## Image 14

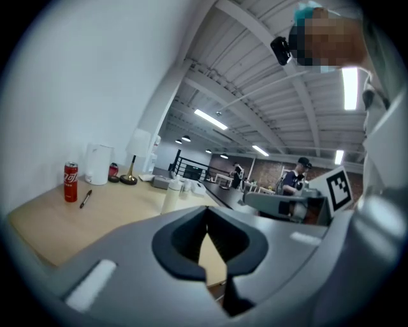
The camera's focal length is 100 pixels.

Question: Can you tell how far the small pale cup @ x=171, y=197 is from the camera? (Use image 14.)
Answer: 40 cm

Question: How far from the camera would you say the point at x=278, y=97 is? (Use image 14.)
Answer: 158 cm

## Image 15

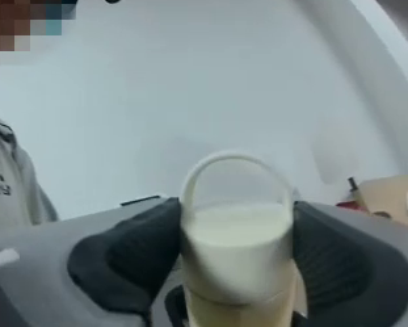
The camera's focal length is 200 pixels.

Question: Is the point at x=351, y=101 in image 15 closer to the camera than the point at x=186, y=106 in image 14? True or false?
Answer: true

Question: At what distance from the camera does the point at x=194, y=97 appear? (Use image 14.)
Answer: 278 cm

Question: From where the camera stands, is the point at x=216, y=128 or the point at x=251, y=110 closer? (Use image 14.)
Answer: the point at x=251, y=110

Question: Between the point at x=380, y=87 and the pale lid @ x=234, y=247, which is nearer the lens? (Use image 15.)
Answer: the pale lid @ x=234, y=247

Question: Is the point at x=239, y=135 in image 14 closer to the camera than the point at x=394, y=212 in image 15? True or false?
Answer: false

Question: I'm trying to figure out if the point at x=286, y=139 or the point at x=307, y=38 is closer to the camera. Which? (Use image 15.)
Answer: the point at x=286, y=139

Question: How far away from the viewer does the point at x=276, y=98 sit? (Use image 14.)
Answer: 166 cm

